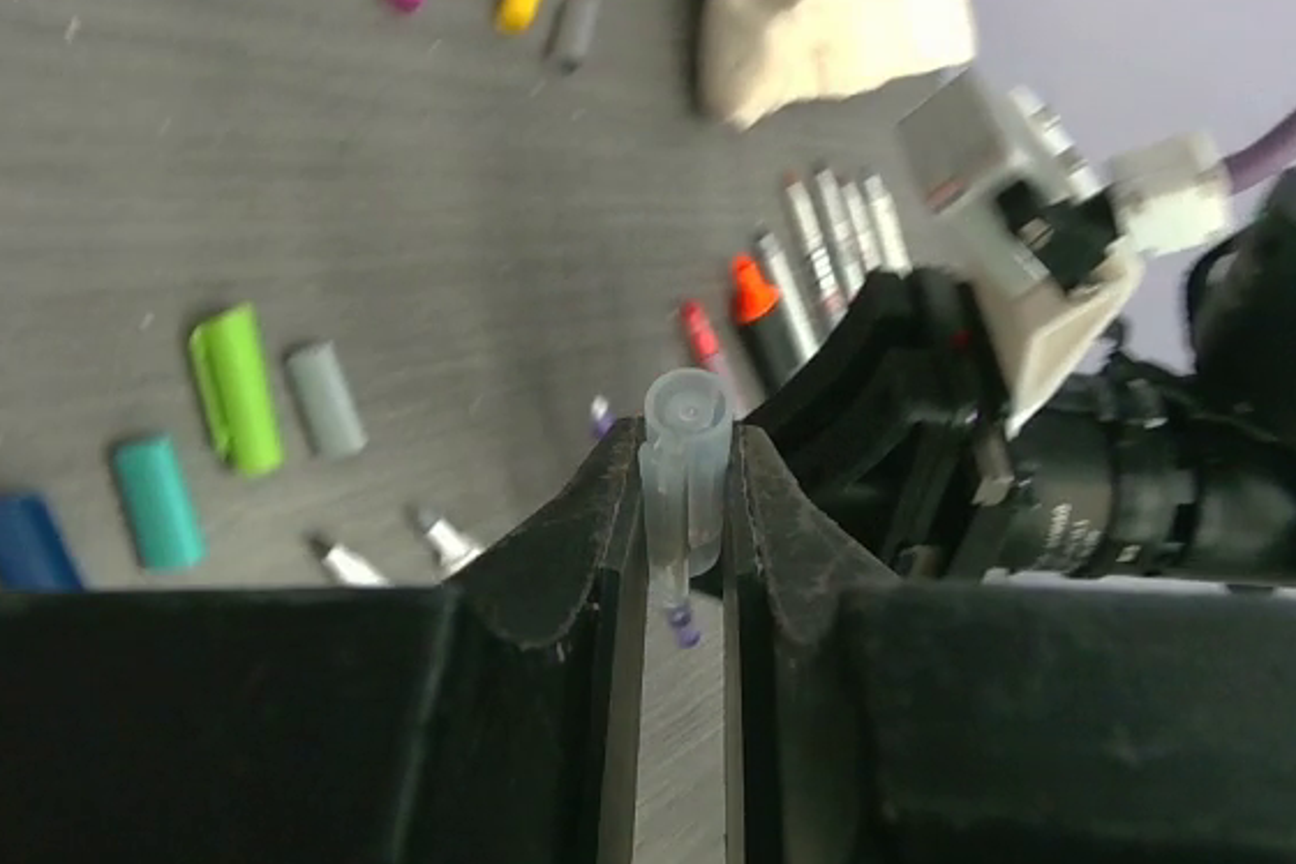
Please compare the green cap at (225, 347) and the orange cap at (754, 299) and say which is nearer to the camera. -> The green cap.
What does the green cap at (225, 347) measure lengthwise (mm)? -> 40 mm.
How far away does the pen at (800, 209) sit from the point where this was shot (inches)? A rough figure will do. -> 19 in.
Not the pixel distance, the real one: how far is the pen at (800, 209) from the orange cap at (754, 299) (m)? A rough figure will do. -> 0.08 m.
